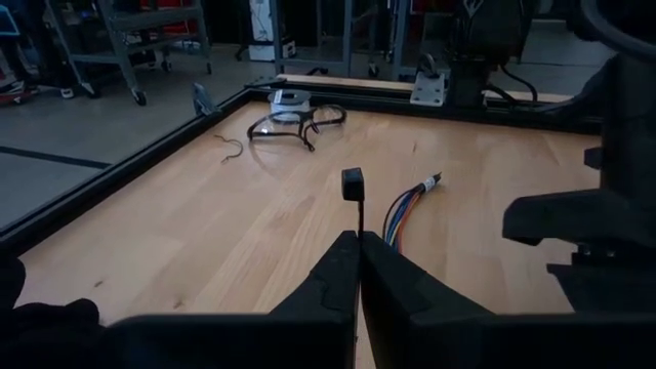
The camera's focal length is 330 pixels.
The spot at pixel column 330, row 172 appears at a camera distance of 15.4 in.
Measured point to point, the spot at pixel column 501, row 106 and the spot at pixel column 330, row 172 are 12.4 in apart.
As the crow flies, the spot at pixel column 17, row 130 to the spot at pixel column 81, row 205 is 124.5 in.
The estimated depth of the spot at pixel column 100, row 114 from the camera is 112.2 in.
